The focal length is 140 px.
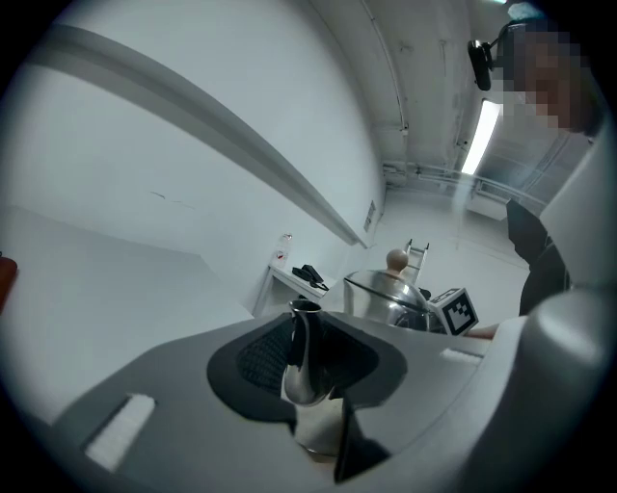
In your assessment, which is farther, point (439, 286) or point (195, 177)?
point (439, 286)

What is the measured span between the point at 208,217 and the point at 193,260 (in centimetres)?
25.4

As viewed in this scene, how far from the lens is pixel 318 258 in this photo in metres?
1.769

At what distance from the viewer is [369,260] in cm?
294.3

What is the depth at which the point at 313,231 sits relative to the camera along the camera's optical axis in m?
1.524

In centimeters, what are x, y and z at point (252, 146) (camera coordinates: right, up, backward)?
(-33.7, 59.7, -74.4)

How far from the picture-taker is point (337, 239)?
203.3 centimetres

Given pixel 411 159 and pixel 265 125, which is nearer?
pixel 265 125

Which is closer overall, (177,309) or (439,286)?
(177,309)

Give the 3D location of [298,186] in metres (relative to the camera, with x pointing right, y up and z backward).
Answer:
(-0.081, 0.492, -1.146)

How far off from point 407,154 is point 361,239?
1.752 meters

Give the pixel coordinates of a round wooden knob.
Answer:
[395, 257]

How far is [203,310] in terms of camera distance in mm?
322

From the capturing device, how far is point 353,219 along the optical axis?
75.20 inches

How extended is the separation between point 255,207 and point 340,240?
4.799 ft

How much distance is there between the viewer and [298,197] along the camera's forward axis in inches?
47.34

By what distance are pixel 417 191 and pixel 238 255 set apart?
3.657 meters

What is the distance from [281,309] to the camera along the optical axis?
4.823 ft
